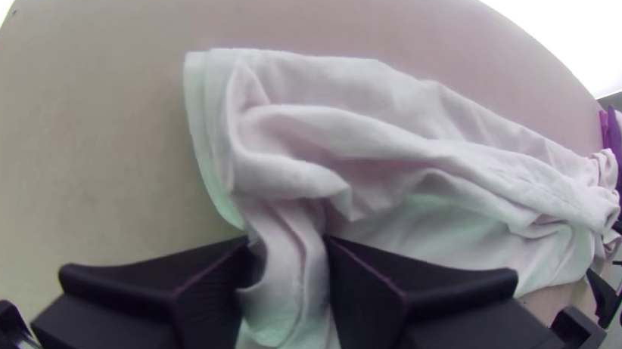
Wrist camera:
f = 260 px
Input: i need the depth for the spot at pixel (396, 93)
Output: Around 4.7 in.
Input: Compare the spot at pixel (468, 134) with the spot at pixel (63, 191): which one is closer to the camera?
Output: The spot at pixel (63, 191).
Input: How far does the spot at pixel (302, 112) sit from the t-shirt at (389, 143)?
Output: Around 1.5 in.
